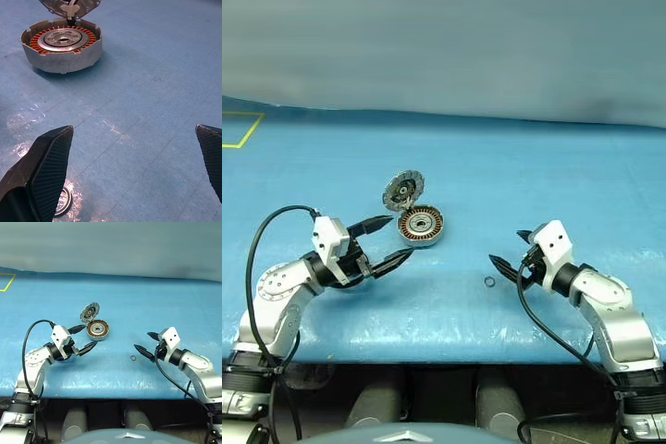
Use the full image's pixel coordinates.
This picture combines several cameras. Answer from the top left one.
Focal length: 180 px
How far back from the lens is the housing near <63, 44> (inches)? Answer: about 8.9 inches
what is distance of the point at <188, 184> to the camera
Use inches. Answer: about 5.7 inches
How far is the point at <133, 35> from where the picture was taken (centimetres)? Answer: about 30.3 centimetres
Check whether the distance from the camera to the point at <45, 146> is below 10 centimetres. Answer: yes
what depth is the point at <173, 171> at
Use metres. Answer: about 0.151 metres
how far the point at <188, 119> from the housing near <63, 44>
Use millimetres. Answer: about 170 millimetres
